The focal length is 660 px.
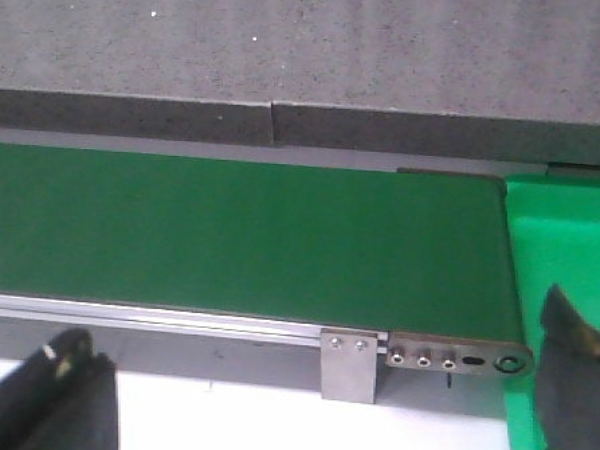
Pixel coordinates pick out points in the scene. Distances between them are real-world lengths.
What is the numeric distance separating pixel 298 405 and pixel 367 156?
21.1 centimetres

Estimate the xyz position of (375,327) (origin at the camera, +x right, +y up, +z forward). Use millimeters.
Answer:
(43, -59, 385)

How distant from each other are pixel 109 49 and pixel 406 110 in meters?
0.275

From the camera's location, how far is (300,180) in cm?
48.1

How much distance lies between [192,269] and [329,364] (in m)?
0.104

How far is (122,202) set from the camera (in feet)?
1.536

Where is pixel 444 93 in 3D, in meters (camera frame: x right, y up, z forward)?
(0.116, 0.105, 0.525)

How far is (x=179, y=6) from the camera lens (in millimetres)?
658

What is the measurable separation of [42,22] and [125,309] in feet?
1.201

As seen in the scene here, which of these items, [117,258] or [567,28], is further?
[567,28]

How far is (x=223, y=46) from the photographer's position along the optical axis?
1.942 feet

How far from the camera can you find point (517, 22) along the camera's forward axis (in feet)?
2.031

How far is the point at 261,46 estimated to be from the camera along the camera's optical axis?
0.591 metres

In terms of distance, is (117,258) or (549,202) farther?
(549,202)

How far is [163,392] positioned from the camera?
0.439 metres

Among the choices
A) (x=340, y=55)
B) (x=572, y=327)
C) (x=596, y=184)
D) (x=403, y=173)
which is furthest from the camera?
(x=340, y=55)

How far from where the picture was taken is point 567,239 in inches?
20.97

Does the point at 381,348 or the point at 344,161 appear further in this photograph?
the point at 344,161

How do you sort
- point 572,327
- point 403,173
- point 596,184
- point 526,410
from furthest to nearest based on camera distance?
point 596,184, point 403,173, point 526,410, point 572,327

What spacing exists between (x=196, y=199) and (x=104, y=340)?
4.62 inches

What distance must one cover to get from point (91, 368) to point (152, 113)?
1.487ft

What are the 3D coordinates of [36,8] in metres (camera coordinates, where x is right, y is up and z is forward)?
(-0.262, 0.216, 0.657)

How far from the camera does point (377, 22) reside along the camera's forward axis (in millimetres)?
626
